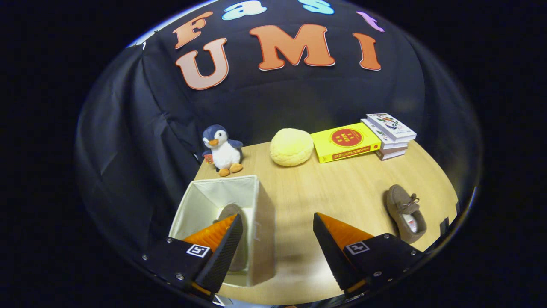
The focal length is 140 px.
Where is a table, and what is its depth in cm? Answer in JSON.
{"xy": [324, 188], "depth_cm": 42.9}
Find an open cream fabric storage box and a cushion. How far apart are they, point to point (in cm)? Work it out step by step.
Open cream fabric storage box: pixel (260, 214), depth ≈ 25.7 cm
Cushion: pixel (291, 146), depth ≈ 47.8 cm
Offset across the image ≈ 19.4 cm
Depth offset = 47.8 − 25.7 = 22.1 cm
Distance = √(offset across the image² + depth offset²) = √(19.4² + 22.1²) = 29.4 cm
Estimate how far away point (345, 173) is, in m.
0.459
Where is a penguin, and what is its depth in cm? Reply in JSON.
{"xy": [222, 150], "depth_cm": 52.8}
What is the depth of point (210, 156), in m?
0.558
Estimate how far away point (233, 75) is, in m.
0.534
